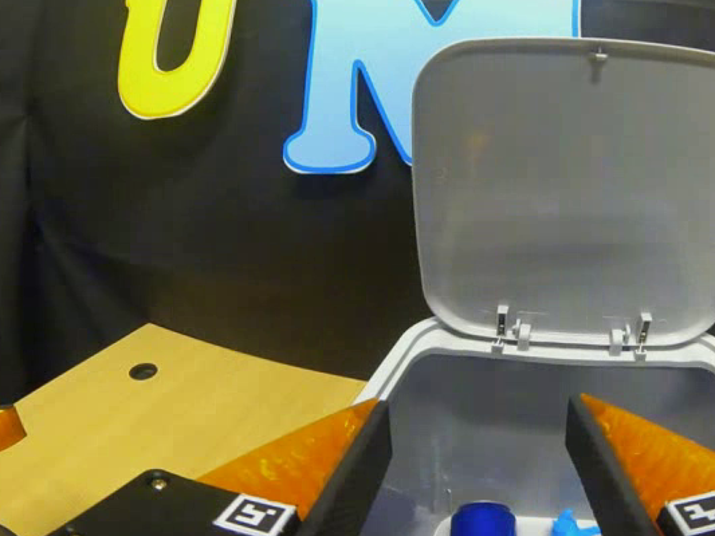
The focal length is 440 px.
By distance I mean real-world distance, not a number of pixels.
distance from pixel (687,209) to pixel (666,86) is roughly 7.3 centimeters
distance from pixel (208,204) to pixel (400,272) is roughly 29.8 centimeters
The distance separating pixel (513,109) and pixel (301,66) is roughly 35.5 centimeters.
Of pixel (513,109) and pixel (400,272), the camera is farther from pixel (400,272).
